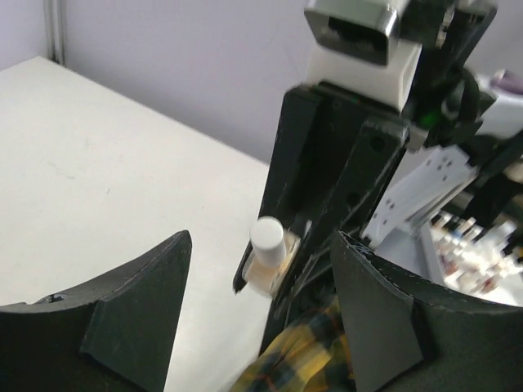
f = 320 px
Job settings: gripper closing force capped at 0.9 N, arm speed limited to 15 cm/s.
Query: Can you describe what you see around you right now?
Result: Two dark fingers reach in from the bottom of the view, in front of a plain white tabletop. A black and white mechanical assembly stands near the middle, with a small white rounded piece on it and some patterned dark and yellowish fabric below. The background on the right is blurry and cluttered.
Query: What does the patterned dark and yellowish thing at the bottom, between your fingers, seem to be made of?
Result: It seems to be made of cloth.
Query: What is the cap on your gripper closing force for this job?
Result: 0.9 N
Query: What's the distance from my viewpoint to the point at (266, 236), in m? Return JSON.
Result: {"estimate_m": 0.148}
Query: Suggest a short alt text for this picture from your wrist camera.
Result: Robot gripper beside a white table
